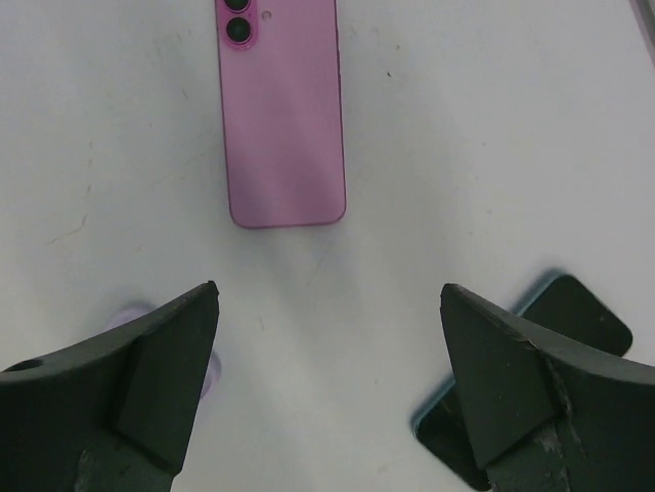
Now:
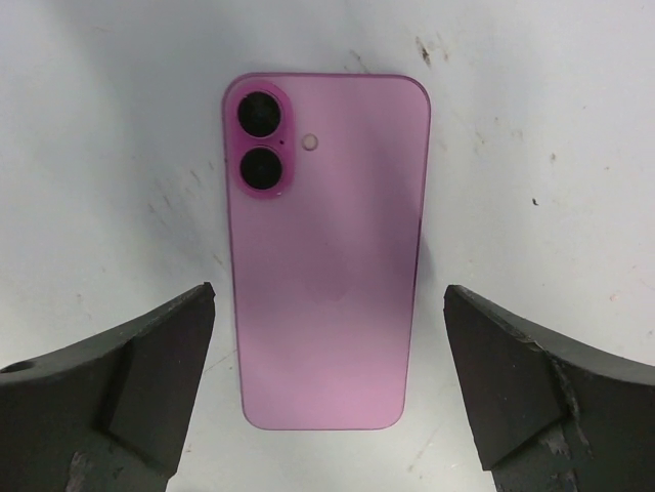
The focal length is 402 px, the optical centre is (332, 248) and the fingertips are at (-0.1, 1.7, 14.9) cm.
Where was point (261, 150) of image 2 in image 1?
[238, 18]
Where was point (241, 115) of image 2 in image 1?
out of view
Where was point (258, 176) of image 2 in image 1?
[236, 33]
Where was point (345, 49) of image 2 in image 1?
out of view
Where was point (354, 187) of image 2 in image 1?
[293, 46]
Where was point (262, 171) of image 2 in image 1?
[238, 30]
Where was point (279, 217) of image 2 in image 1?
[247, 63]
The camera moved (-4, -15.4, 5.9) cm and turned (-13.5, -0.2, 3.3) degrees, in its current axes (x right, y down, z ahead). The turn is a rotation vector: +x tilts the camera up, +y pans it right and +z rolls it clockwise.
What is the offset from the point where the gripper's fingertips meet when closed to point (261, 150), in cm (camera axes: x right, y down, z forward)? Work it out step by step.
Match in image 1: (238, 18)
Lens distortion: small
Without the rotation = (238, 18) rotated by (13.5, 0.2, -3.3) degrees = (203, -123)
Disparity in y = -123 - 150 = -273 px
Pixels from centre = -123 - 248 = -371 px
Depth = (focal length * move down - pixels from centre * move ahead) / disparity = (402 * (-15.4) - (-371) * 5.9) / (-273) = (-6190.8 - (-2188.9)) / (-273) = -4001.9 / (-273) = 14.7 cm
Right of the camera = (x - centre x) * depth / focal length = (261 - 332) * 14.7 / 402 = -2.6 cm
Down from the camera = (y - centre y) * depth / focal length = (150 - 248) * 14.7 / 402 = -3.6 cm
From the fingertips = (right, down, depth) - fingertips = (-2.6, -3.6, 14.7) - (-0.1, 1.7, 14.9) = (-2.5, -5.3, -0.2) cm
Between the fingers? no
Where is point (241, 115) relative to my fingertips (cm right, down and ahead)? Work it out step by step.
Match in image 1: out of view, so can't triangulate
Depth by eye ≈ 13.8 cm
Right of the camera = (x - centre x) * depth / focal length = (241 - 332) * 13.8 / 402 = -3.1 cm
Down from the camera = (y - centre y) * depth / focal length = (115 - 248) * 13.8 / 402 = -4.6 cm
From the fingertips = (right, down, depth) - fingertips = (-3.1, -4.6, 13.8) - (-0.1, 1.7, 14.9) = (-3.0, -6.3, -1.1) cm
Between the fingers? no
